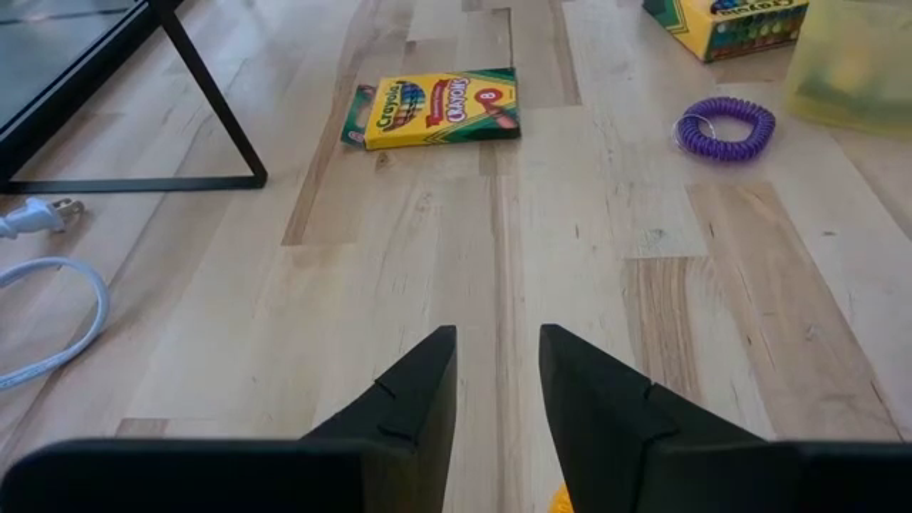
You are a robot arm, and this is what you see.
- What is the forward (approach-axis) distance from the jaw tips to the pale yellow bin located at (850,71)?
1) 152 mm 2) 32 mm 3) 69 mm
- 1) 152 mm
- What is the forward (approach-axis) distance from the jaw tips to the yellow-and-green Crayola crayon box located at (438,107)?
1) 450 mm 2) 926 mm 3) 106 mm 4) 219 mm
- 4) 219 mm
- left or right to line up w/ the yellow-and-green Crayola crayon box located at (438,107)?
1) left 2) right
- 1) left
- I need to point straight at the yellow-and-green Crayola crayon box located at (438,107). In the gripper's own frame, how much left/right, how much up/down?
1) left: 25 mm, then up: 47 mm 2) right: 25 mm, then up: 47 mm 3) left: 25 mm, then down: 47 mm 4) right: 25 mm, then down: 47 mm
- 1) left: 25 mm, then up: 47 mm
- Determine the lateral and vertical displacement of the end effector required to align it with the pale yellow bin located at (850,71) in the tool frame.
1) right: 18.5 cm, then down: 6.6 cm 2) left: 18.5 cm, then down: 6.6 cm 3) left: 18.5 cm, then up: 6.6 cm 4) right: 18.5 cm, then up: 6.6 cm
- 4) right: 18.5 cm, then up: 6.6 cm
